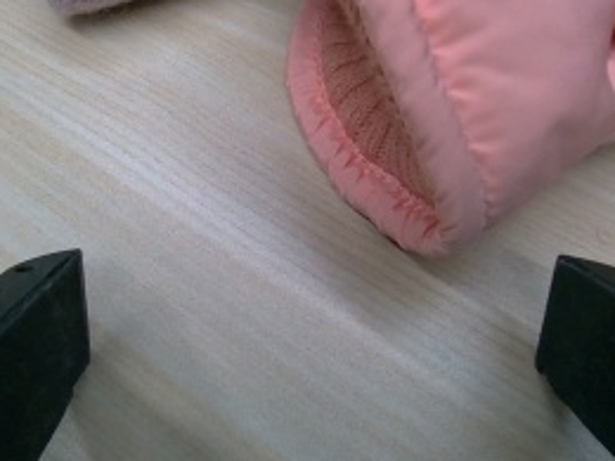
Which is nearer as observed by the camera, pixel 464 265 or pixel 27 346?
pixel 27 346

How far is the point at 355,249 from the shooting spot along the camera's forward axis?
0.111 meters

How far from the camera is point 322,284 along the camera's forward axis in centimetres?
10.7

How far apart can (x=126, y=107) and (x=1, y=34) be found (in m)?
0.046

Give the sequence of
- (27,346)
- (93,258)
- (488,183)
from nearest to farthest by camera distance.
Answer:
1. (27,346)
2. (488,183)
3. (93,258)

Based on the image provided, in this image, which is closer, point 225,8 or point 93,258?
point 93,258

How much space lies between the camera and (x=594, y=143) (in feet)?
0.332

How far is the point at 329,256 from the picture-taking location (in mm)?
110

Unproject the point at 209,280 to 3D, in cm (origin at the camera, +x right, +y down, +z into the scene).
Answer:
(-2.0, 1.0, 10.5)

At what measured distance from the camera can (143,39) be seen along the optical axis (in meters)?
0.137

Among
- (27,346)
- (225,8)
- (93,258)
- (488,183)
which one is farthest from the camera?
(225,8)

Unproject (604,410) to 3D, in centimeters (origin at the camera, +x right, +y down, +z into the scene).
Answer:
(4.1, 2.5, 7.5)

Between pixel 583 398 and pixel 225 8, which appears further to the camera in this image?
pixel 225 8

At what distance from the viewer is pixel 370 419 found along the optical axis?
95 mm

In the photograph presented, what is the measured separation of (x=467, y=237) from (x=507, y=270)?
0.093 feet

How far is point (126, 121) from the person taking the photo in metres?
0.123

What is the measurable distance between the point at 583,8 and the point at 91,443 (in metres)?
0.113

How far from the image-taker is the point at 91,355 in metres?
0.095

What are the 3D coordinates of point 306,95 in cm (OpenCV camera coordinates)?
(-0.1, -3.3, 12.5)

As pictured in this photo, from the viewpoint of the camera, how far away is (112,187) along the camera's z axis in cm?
11.4

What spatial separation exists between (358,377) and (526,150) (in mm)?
50

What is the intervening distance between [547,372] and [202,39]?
0.374 ft

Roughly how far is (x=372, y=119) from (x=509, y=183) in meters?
0.036
